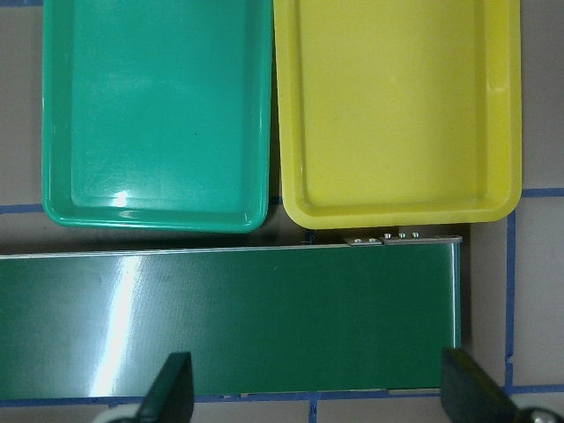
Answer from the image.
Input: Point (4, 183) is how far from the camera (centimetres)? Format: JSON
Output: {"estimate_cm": 47.8}
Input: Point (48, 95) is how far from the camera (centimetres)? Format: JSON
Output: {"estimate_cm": 45.1}
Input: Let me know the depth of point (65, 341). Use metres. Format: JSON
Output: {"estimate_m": 0.422}
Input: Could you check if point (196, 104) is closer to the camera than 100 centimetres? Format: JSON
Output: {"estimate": true}
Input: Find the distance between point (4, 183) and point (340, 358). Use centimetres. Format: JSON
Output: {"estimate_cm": 43.3}
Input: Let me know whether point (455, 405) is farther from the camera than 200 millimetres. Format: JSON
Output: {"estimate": false}
